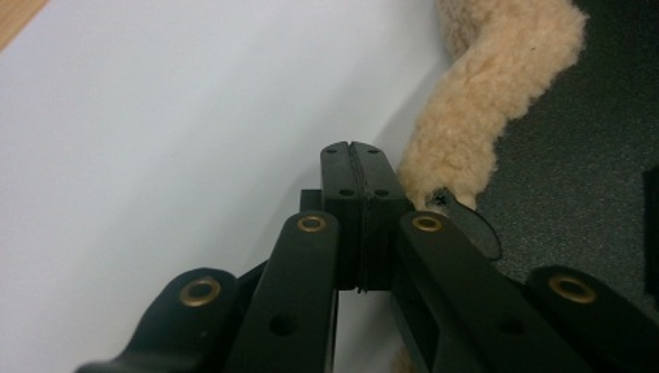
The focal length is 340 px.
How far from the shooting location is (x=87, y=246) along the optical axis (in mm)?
124

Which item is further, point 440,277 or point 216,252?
point 216,252

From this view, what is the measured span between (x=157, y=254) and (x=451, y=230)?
0.10m

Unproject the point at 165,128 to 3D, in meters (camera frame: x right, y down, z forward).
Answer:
(-0.065, -0.023, 0.132)

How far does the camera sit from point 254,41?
5.39 inches

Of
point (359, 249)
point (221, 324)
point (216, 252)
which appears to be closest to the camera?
point (221, 324)

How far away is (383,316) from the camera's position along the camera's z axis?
0.304ft

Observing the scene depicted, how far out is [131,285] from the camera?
4.62 inches

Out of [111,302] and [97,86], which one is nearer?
[111,302]

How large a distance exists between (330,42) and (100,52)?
103 millimetres

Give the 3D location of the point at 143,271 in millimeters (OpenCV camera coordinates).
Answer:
(-65, 30, 118)

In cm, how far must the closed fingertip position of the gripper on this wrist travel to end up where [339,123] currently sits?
2.3

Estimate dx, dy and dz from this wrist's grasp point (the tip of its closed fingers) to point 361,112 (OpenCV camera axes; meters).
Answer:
(0.007, -0.022, 0.014)

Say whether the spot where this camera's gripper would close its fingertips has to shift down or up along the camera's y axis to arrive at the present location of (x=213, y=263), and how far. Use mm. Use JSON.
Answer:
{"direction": "down", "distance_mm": 31}

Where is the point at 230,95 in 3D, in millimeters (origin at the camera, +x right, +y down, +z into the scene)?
(-39, -36, 132)

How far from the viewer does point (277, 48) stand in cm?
13.4

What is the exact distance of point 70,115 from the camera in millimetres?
141

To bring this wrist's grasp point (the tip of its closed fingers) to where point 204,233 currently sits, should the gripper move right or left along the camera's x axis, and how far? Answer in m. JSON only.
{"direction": "left", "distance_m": 0.049}

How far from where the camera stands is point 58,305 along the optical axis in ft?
0.39

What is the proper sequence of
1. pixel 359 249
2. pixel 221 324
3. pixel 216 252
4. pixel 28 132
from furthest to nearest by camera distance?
pixel 28 132
pixel 216 252
pixel 359 249
pixel 221 324

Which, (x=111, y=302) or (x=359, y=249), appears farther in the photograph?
(x=111, y=302)

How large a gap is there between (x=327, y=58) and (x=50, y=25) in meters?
0.13

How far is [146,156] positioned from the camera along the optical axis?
0.427ft

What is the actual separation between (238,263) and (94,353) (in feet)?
0.19

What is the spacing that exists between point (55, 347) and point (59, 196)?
0.06 metres

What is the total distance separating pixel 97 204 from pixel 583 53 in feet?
0.58

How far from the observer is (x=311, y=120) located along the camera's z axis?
124 millimetres
